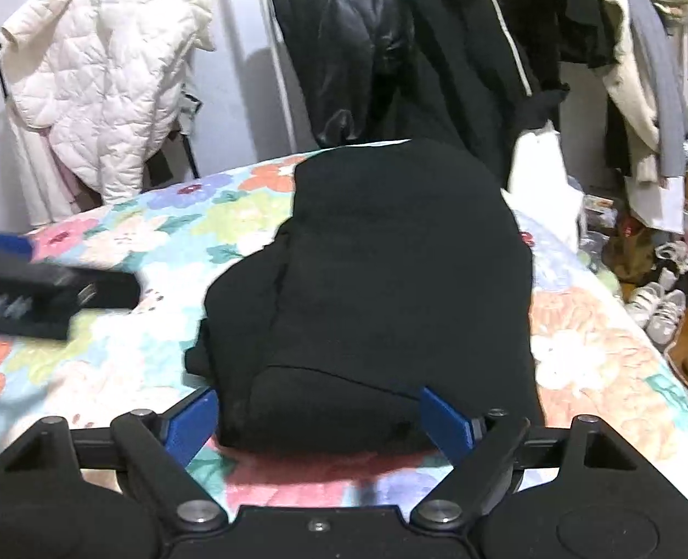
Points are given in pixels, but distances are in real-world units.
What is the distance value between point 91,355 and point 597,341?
0.419m

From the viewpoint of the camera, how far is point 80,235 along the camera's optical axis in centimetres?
58.3

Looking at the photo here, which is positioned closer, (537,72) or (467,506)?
(467,506)

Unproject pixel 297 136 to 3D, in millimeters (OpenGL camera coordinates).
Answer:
(-122, 389, -1062)

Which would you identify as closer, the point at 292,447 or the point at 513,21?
the point at 292,447

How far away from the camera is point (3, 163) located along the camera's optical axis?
1.106m

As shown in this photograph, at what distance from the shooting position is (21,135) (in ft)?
2.473

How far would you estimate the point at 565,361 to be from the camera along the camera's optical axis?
23.2cm

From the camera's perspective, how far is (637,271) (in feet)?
3.486

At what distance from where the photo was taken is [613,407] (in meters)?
0.196

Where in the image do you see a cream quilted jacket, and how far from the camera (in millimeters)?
(105, 84), 735 millimeters

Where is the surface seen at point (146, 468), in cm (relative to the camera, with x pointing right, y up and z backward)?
(-3.7, -3.6, -6.6)

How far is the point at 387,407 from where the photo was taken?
0.171m

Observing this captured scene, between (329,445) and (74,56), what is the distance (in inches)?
40.12

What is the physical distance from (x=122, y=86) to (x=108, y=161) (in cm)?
17.6

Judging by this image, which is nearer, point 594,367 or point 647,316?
point 594,367

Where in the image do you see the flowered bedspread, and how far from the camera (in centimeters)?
(78,359), 32.4 centimeters

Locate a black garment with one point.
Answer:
(391, 271)

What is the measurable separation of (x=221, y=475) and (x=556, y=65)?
1.181m

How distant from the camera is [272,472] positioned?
20.7 centimetres
